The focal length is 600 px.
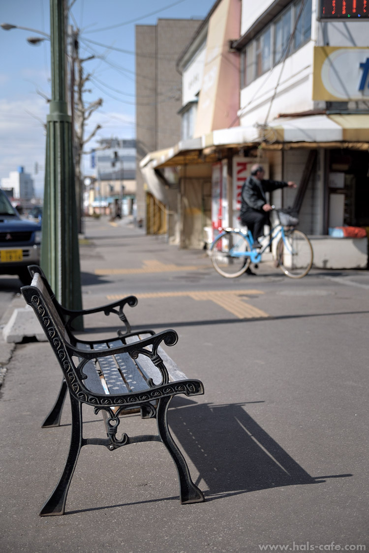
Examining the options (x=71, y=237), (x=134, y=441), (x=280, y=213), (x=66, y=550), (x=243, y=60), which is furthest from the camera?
(x=243, y=60)

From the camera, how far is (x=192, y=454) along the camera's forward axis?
3574 millimetres

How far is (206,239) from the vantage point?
20.2 meters

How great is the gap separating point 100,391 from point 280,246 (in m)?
8.87

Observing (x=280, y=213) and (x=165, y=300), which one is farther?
(x=280, y=213)

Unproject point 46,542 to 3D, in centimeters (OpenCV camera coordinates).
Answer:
(-60, 116, 261)

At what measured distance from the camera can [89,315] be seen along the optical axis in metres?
8.45

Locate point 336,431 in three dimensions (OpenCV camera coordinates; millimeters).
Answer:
(979, 1002, 3873)

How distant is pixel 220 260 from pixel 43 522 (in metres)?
13.1

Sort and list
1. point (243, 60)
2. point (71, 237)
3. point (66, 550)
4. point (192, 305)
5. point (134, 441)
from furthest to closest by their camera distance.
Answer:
point (243, 60) → point (192, 305) → point (71, 237) → point (134, 441) → point (66, 550)

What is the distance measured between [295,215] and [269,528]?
920 cm

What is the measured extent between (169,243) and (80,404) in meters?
21.8

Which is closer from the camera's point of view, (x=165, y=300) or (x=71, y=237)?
(x=71, y=237)

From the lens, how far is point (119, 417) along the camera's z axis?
427 centimetres

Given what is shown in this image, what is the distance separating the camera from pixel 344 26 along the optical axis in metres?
12.8

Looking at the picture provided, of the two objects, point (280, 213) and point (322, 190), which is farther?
point (322, 190)

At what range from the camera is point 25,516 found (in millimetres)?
2842

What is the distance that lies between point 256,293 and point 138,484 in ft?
22.9

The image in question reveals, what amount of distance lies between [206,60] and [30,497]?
1952cm

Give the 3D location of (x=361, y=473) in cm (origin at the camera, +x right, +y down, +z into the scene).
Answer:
(96, 106, 325)

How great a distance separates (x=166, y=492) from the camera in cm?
308

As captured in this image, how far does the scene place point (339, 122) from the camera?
12.3 m

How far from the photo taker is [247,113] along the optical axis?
60.1ft
